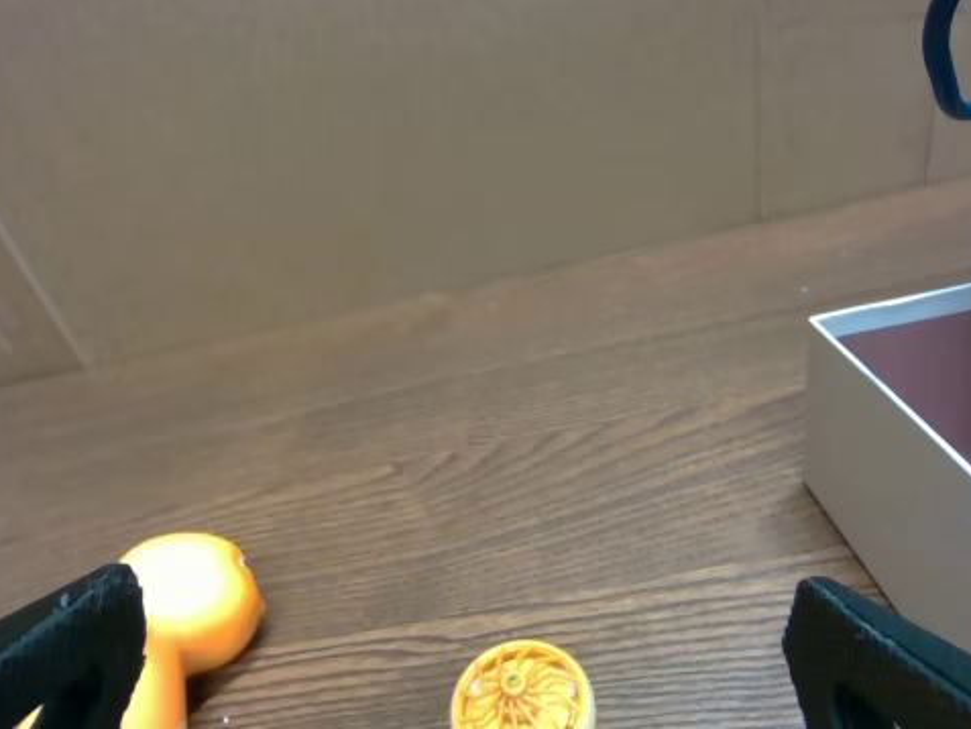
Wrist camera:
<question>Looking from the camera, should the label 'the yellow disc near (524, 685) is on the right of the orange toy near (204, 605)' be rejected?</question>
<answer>No</answer>
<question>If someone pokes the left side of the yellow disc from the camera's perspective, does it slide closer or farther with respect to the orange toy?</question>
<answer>Farther</answer>
